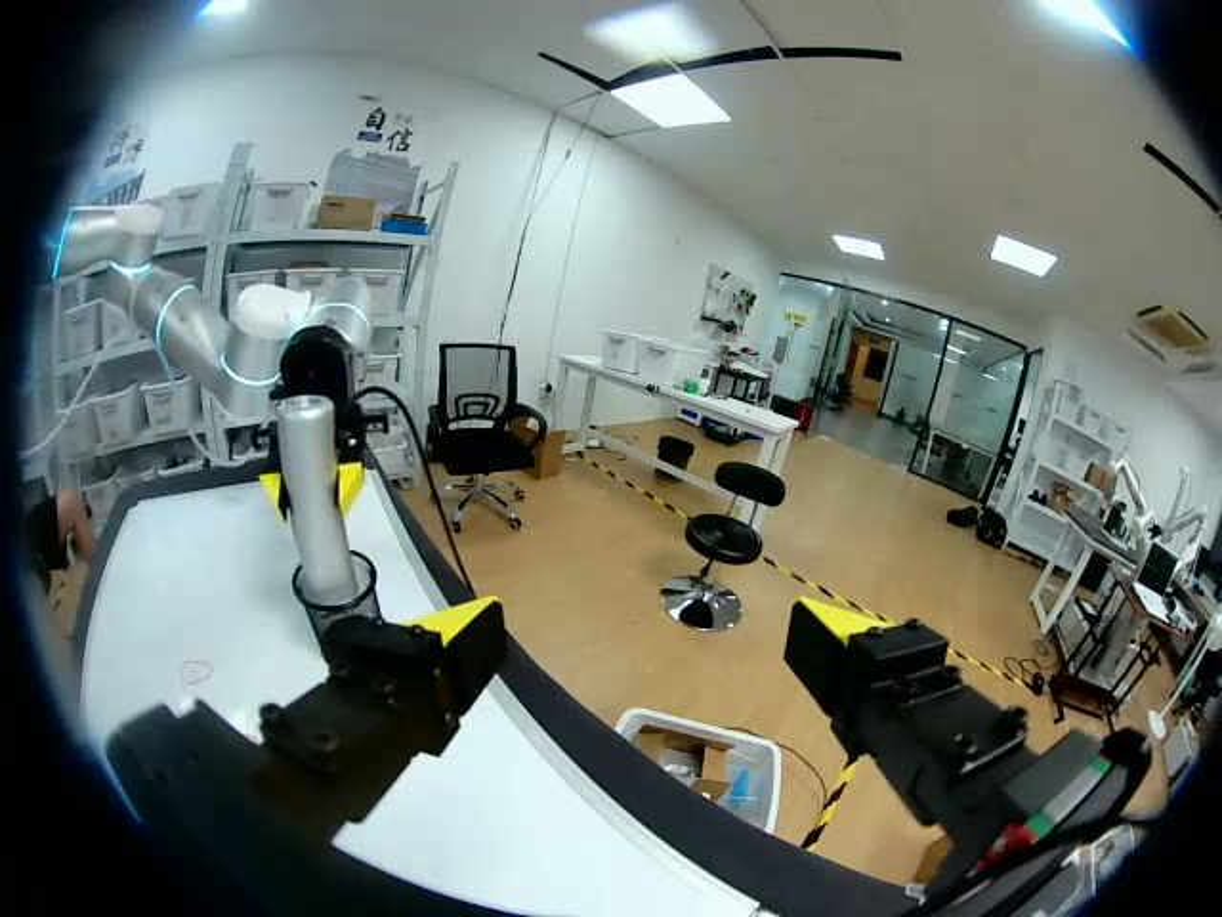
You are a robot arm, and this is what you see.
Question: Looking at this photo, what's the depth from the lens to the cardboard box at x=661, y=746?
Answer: 74.8 cm

